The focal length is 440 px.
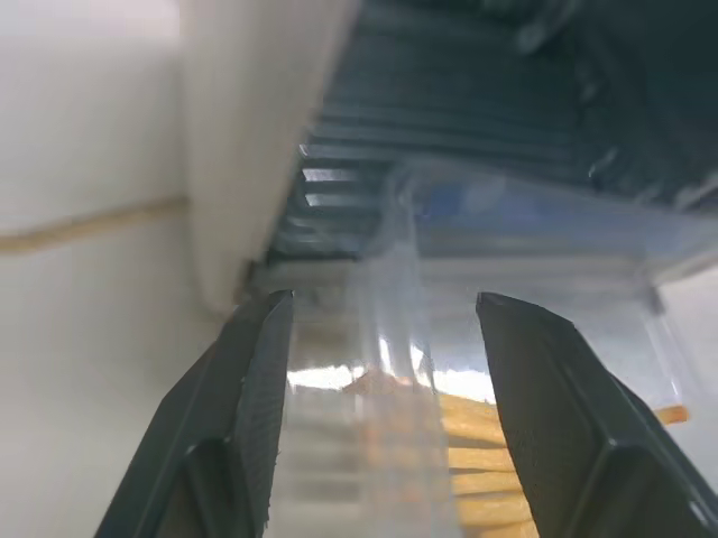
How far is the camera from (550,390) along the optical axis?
6.8 centimetres

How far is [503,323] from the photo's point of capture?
89 millimetres

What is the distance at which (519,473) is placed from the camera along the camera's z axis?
0.261 ft

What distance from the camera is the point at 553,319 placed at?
8.0 centimetres

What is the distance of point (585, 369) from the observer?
0.218 feet

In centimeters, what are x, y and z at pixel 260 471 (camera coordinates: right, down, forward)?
(-1.5, 3.2, 6.9)

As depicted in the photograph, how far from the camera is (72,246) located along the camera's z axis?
191 millimetres

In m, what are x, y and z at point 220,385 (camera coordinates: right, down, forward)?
(-0.020, 0.016, 0.063)

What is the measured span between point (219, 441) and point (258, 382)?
0.012 meters

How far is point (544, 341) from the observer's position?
7.2 centimetres

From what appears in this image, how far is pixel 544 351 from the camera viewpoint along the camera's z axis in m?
0.071

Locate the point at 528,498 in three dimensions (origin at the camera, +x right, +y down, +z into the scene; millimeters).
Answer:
(30, 40, 76)

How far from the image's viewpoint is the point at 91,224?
19.7 cm
